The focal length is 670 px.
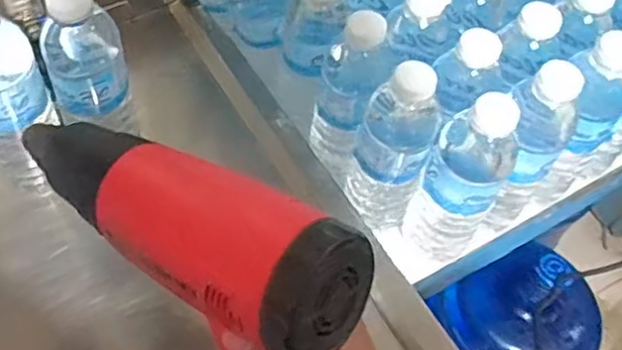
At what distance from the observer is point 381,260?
0.60m

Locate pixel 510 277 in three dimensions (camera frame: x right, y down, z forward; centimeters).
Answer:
(30.6, 15.5, 108.4)

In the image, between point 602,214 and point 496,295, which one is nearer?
point 496,295

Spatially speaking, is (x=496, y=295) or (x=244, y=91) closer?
(x=244, y=91)

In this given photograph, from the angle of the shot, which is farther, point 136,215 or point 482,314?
point 482,314

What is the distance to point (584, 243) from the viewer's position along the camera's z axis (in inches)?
65.66

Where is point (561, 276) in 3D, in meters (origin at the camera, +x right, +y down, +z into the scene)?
(0.374, 0.148, 1.058)

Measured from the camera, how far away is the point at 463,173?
1.724 feet

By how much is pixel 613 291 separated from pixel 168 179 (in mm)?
1414

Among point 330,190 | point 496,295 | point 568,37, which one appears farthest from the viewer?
point 496,295

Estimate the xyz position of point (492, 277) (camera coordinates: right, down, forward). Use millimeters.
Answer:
(281, 157, 1093)

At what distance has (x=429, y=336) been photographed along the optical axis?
22.26 inches

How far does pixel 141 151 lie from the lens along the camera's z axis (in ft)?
1.25

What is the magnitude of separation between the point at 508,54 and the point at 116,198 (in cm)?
34.9

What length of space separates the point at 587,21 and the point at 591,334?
0.68m

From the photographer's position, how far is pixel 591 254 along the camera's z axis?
65.78 inches

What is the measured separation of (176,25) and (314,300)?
490 millimetres

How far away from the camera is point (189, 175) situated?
1.173ft

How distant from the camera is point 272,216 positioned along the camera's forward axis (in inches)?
13.16

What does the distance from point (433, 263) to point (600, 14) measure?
0.26 m

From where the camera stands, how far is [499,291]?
3.596ft

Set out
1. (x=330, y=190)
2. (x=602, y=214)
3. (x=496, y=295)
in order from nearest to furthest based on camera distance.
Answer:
1. (x=330, y=190)
2. (x=496, y=295)
3. (x=602, y=214)

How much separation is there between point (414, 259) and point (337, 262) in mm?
335
